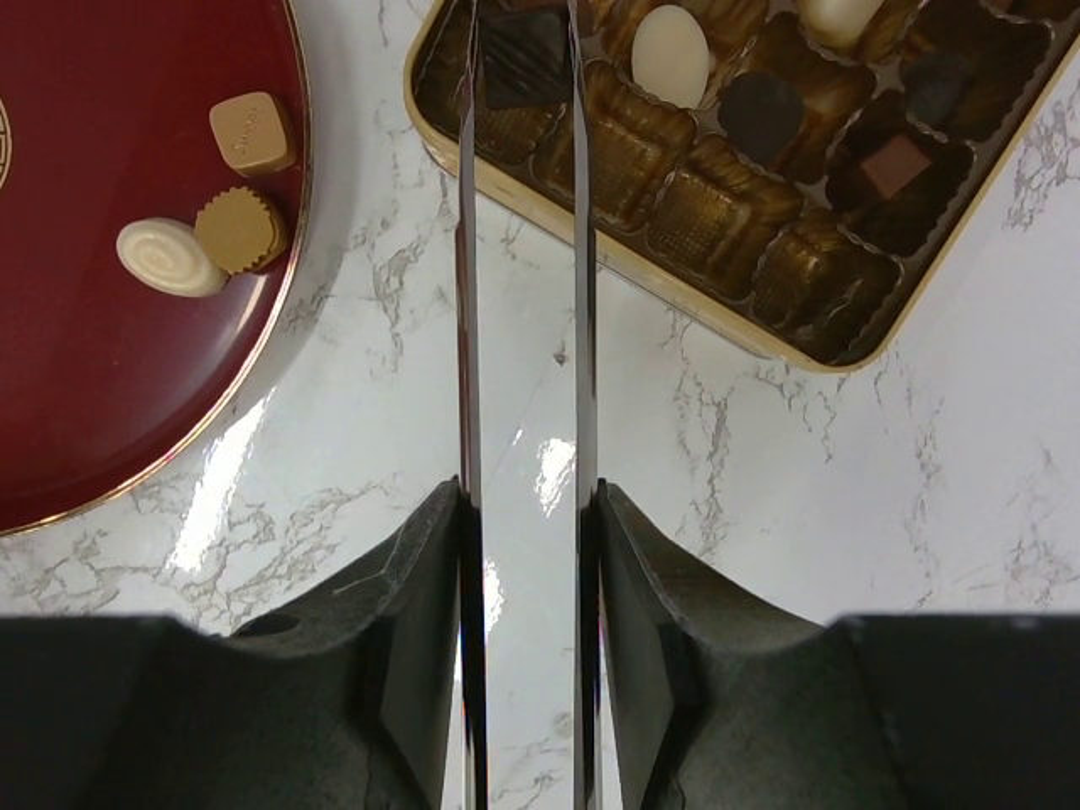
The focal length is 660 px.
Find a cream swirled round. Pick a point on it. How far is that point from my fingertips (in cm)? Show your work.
Where the fingertips would meet: pixel (528, 499), depth ≈ 14.9 cm
Cream swirled round: pixel (171, 257), depth ≈ 24.0 cm
Forward = object depth - fingertip depth = 24.0 - 14.9 = 9.1 cm
Right of the fingertips ≈ -13.2 cm
Down from the fingertips ≈ -7.5 cm
Distance = √(forward² + right² + down²) = √(9.1² + (-13.2)² + (-7.5)²) = 17.7 cm
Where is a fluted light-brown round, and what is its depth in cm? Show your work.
Pixel: (242, 228)
Edge pixels: (205, 253), (276, 209)
Apparent size = √((276 - 205)² + (253 - 209)²) = 84 px
Real size ≈ 3.0 cm
Distance = focal length · real size / apparent size = 660 · 3.0 / 84 = 23.6 cm
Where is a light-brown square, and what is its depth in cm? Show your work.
Pixel: (255, 134)
Edge pixels: (217, 147), (282, 124)
Apparent size = √((282 - 217)² + (147 - 124)²) = 69 px
Real size ≈ 2.5 cm
Distance = focal length · real size / apparent size = 660 · 2.5 / 69 = 23.9 cm
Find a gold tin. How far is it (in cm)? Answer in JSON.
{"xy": [675, 292], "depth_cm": 22.2}
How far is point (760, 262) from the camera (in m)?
0.23
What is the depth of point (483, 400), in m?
0.27
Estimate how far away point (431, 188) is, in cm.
25.8
